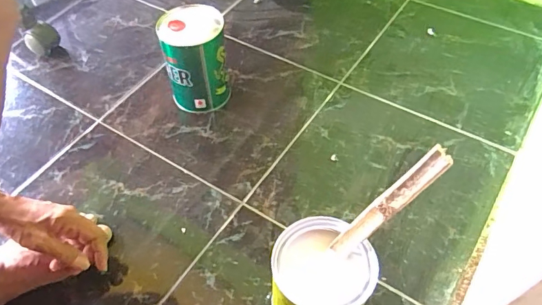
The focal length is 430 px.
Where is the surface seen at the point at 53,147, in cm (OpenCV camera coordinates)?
(-35.8, -0.7, 69.1)

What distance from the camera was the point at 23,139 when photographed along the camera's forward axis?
700 mm

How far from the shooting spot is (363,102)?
74.9 cm

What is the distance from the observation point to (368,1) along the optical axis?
92.6cm

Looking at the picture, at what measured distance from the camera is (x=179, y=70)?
0.667 metres

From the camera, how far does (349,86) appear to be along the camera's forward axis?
0.771m

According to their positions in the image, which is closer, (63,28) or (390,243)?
(390,243)

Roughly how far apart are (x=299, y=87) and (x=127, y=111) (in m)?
0.302

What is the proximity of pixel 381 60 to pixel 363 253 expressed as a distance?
46.1 centimetres

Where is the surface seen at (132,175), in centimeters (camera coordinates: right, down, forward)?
(-21.4, 3.6, 65.0)

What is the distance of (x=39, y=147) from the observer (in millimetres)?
692

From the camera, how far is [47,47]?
2.654 feet

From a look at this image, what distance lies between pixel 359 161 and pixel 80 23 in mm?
654

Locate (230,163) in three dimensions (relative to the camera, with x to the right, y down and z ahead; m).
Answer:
(-0.064, 0.018, 0.666)

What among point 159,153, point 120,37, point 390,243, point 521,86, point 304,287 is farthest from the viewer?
point 120,37

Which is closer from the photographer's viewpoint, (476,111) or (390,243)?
(390,243)

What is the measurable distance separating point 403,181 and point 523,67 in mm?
528

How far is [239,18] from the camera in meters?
0.905

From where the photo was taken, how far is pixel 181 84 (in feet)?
2.264

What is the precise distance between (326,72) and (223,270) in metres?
0.414

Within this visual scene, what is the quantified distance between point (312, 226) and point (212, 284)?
0.168 m

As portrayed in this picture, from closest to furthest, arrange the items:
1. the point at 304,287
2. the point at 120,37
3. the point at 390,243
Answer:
the point at 304,287
the point at 390,243
the point at 120,37

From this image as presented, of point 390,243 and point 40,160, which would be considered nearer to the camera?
point 390,243
